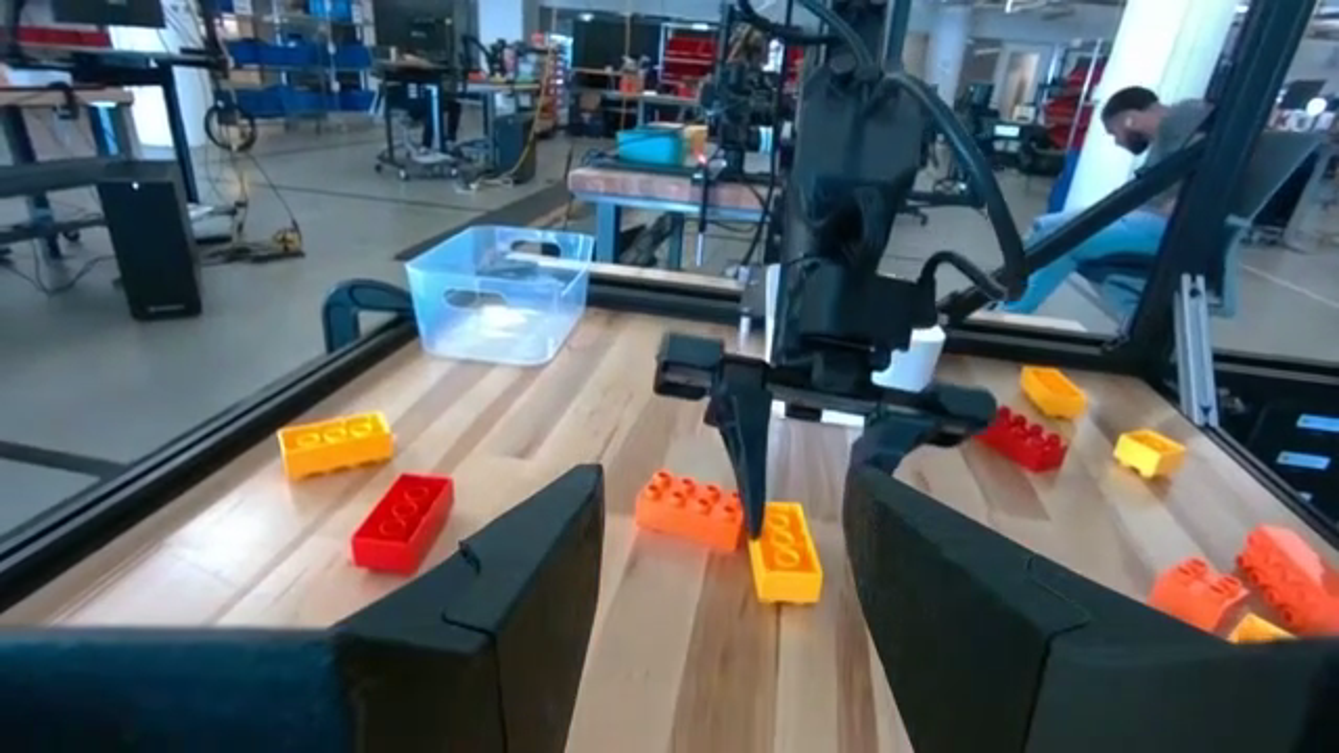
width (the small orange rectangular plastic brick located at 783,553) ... 3.6 cm.
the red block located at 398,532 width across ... 3.9 cm.
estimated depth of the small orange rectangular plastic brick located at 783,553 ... 37.0 cm.
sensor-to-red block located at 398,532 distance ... 35.9 cm.
